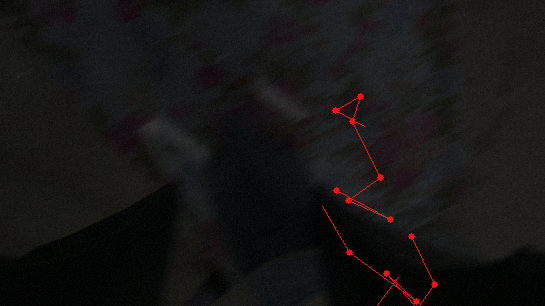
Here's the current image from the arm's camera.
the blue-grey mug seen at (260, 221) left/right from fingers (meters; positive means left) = -0.007
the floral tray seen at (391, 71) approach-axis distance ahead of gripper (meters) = 0.089
